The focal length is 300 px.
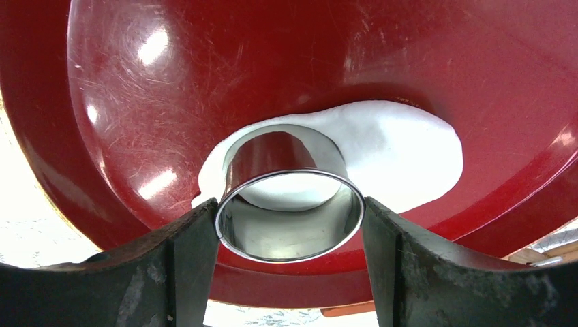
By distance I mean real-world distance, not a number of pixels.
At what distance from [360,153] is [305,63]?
0.050 metres

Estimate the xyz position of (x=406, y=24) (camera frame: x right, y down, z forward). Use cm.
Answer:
(4.5, -5.6, 11.5)

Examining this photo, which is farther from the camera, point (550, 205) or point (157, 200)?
point (550, 205)

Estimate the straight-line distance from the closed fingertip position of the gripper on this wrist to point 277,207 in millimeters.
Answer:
24

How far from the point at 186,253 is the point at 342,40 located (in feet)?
0.324

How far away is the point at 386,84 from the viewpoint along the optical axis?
0.133 metres

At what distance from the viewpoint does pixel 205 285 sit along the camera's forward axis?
12.1 centimetres

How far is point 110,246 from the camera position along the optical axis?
0.158 metres

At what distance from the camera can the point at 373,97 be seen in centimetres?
13.7

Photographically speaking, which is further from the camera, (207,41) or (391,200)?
(391,200)

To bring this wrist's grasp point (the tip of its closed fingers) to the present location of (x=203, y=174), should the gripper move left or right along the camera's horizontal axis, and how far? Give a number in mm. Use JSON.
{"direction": "left", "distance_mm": 46}

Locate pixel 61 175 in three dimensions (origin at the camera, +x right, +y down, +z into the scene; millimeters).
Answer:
(-100, 4, 127)

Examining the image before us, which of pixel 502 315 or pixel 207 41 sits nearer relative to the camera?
pixel 502 315

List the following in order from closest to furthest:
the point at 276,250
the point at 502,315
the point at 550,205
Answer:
1. the point at 502,315
2. the point at 276,250
3. the point at 550,205

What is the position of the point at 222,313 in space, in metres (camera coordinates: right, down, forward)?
(-0.072, 0.152, 0.304)

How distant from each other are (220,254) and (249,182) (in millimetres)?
116

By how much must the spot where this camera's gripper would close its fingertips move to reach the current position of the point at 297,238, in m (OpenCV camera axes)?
(0.004, 0.021, 0.012)

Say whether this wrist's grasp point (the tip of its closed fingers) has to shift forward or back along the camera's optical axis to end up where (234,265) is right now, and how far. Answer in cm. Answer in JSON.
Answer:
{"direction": "forward", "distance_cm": 7.6}

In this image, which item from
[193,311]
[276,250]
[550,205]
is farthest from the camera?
[550,205]

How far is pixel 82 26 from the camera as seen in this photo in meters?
0.102

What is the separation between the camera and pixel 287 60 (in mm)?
120

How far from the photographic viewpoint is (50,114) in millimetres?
113

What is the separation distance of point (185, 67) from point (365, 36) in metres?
0.073

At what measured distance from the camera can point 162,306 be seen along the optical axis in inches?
3.24

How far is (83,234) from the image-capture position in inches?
5.67

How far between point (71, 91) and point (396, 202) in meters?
0.162

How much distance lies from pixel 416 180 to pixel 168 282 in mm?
121
